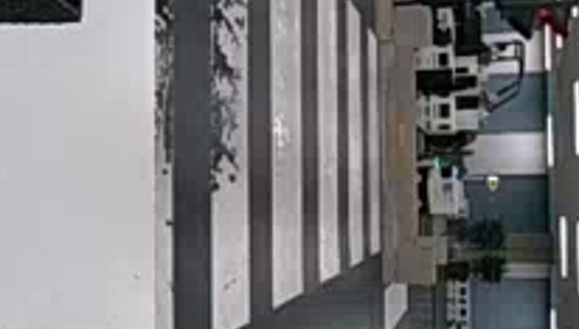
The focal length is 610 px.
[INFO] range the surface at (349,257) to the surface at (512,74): 957 cm.
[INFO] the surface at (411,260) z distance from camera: 666 cm.
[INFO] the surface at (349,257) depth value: 499 cm.
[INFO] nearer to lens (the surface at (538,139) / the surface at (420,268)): The surface at (420,268).
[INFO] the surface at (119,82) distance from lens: 58 cm.
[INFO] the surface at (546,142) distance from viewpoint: 1284 cm.
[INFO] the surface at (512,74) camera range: 1309 cm.
